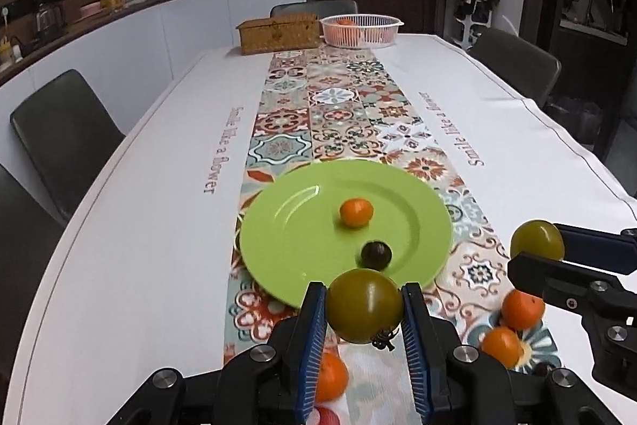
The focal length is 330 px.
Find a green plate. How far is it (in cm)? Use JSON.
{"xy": [293, 239], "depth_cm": 34.3}
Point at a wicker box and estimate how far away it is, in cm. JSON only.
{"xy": [281, 33], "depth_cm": 90.0}
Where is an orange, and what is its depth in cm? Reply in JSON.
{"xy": [523, 309], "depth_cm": 25.0}
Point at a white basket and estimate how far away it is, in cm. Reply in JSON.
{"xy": [359, 30], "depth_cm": 89.3}
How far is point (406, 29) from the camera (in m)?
2.26
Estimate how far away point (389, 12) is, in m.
2.16
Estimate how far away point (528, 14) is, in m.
1.54
